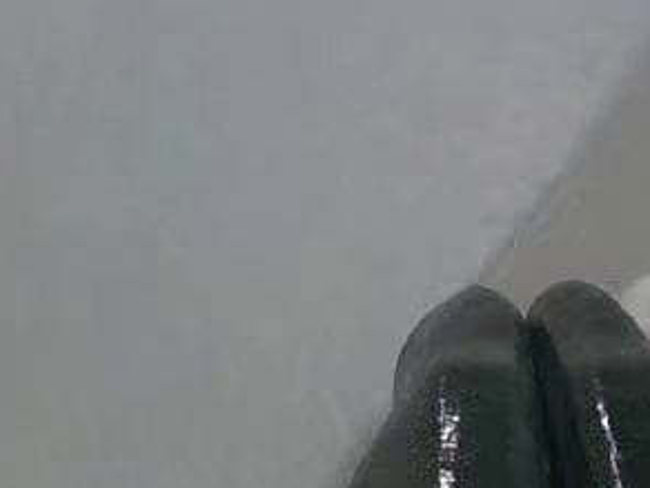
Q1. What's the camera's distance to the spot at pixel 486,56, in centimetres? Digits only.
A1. 18.2

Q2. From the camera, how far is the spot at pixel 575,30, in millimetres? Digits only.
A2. 171

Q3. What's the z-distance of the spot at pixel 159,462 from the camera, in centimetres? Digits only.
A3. 19.0

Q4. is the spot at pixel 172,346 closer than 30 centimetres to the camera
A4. yes

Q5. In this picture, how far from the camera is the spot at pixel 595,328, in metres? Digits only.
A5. 0.080

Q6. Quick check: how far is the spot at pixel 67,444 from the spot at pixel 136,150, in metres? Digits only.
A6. 0.076

